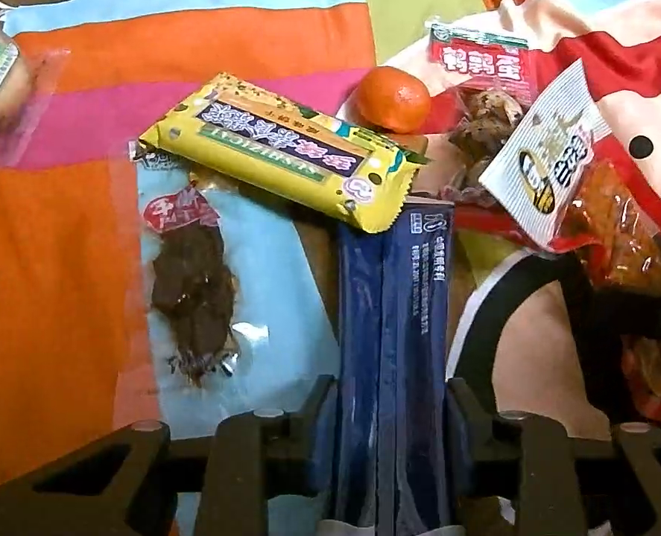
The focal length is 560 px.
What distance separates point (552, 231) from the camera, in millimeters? ~181 millimeters.
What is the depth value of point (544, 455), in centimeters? ~8.1 centimeters.
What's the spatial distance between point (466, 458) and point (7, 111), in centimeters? ~21.0 centimeters.
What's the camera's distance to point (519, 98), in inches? ~11.0 inches.
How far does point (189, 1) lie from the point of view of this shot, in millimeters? ~254 millimeters.
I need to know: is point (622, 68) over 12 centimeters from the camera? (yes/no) Yes.
